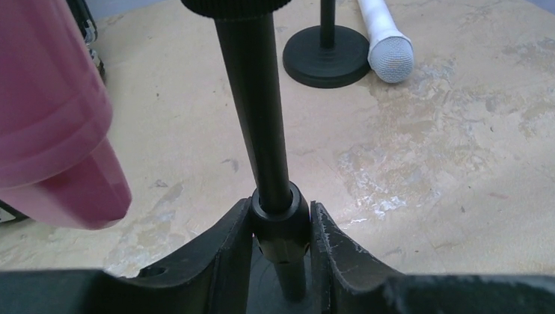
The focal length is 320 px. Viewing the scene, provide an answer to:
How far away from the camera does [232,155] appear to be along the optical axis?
0.32 m

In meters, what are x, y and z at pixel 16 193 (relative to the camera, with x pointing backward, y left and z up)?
(-0.066, 0.051, -0.007)

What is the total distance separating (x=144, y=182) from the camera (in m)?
0.32

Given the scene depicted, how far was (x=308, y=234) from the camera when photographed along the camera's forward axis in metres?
0.13

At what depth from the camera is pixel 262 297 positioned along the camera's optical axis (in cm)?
22.3

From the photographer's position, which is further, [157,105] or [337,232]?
[157,105]

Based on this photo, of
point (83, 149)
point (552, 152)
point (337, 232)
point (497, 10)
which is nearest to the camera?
point (83, 149)

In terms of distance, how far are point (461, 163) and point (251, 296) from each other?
22.0 centimetres

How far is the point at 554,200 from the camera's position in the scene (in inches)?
10.12

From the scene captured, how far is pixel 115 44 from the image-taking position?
1.528 ft

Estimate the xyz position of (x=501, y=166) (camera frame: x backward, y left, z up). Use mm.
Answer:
(-282, -208, -9)

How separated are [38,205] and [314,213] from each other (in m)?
0.08

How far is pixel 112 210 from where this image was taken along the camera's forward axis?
84 mm

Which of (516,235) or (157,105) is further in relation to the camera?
(157,105)

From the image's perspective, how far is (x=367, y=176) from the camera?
0.959 ft

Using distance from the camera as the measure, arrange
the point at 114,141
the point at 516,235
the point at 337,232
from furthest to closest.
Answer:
the point at 114,141 > the point at 516,235 > the point at 337,232

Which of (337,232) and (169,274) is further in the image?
(337,232)

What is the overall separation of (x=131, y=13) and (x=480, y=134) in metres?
0.52

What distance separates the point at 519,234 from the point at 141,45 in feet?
1.61

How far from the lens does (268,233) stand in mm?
122

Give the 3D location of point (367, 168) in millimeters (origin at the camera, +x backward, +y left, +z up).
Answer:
(-297, -85, -11)

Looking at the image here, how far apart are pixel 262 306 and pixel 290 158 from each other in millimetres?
139

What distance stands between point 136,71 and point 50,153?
40.7cm
